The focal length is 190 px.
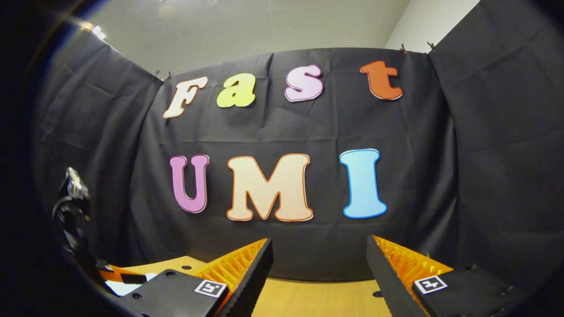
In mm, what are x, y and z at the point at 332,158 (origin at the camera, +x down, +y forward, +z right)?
(2, 737, 201)

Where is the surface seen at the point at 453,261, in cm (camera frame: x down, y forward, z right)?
(58.6, 47.7, 77.0)

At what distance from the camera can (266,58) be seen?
97.6cm

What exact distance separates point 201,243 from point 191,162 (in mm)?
438

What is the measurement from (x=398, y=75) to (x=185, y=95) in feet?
4.084

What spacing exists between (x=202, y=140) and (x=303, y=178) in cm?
53.6

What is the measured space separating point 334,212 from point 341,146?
29.9cm

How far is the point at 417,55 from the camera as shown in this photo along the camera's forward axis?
0.751 meters

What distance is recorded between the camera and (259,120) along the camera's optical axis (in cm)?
86.0

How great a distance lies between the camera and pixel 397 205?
614mm

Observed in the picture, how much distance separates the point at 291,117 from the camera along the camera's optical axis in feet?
2.743

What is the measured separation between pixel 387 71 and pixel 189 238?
1.400m

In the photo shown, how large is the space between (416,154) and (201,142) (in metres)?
0.992

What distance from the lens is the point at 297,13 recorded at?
57.76 inches

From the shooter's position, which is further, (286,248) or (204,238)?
(204,238)

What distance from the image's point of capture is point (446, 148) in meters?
0.614

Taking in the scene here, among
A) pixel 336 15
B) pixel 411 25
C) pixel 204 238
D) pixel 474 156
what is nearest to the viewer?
pixel 474 156

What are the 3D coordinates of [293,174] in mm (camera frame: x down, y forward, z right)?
(73, 747, 45)

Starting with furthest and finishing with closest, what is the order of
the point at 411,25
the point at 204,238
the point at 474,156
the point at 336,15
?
the point at 336,15 > the point at 411,25 > the point at 204,238 > the point at 474,156

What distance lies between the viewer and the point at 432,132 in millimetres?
640

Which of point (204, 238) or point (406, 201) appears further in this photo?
point (204, 238)

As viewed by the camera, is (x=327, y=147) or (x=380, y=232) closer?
(x=380, y=232)

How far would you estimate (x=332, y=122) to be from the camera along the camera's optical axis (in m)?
0.782
